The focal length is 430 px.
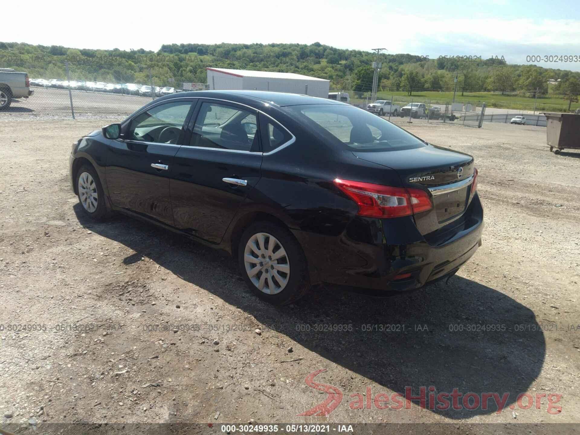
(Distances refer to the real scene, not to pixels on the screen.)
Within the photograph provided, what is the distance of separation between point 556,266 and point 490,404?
2665 mm

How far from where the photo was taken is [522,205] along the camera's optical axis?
22.9 feet

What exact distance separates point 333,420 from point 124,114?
20.0 metres

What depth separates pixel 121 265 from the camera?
13.9 ft

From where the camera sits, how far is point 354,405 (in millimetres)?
2555

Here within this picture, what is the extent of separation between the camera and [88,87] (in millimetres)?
39406

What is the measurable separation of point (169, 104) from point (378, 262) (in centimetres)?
282

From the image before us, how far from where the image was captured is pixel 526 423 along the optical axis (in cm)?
246

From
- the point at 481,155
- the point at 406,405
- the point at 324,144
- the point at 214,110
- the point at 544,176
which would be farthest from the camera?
the point at 481,155

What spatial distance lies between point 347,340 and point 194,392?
1.17 metres

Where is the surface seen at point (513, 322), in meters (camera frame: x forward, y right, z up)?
(3.53, 1.82, -0.85)

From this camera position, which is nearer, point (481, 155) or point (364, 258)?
point (364, 258)

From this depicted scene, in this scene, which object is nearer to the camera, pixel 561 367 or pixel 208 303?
pixel 561 367

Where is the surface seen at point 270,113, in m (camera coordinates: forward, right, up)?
(3.56, -0.16, 0.85)

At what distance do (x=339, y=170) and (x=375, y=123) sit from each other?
115 cm

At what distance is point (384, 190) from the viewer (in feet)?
9.36

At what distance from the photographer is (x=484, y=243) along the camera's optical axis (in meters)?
5.25

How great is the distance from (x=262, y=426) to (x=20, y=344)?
6.01 ft

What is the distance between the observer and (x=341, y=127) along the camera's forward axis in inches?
141

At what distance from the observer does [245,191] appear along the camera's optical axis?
137 inches

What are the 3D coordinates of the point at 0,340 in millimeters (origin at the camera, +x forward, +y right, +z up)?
(3021, -2017, -856)

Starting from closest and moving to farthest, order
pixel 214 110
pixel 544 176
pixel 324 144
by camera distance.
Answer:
pixel 324 144, pixel 214 110, pixel 544 176

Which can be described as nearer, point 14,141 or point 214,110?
point 214,110
